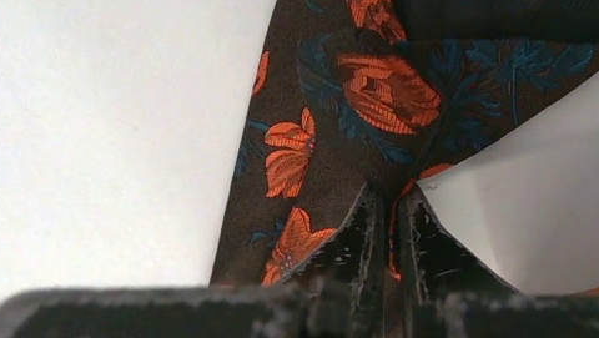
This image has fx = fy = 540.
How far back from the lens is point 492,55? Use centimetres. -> 11.8 cm
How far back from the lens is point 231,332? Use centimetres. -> 3.5 cm
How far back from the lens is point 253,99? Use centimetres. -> 15.9 cm
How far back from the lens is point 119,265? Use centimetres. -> 22.6 cm
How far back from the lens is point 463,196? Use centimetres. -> 14.5 cm
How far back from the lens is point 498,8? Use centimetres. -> 11.3 cm
